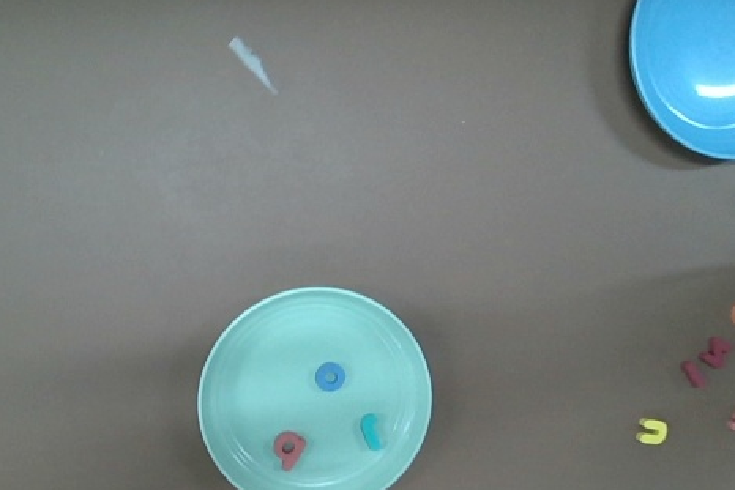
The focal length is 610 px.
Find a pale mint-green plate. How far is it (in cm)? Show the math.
Pixel: (261, 393)
Opposite edges: (233, 483), (398, 318)
Size in the image = √((398 − 233)² + (483 − 318)²) = 233 px
Real size ≈ 19.7 cm
Depth = focal length × real size ÷ size in the image = 610 × 19.7 ÷ 233 = 51.6 cm
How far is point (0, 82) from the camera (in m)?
0.477
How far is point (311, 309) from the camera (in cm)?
52.0
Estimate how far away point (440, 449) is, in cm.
55.8
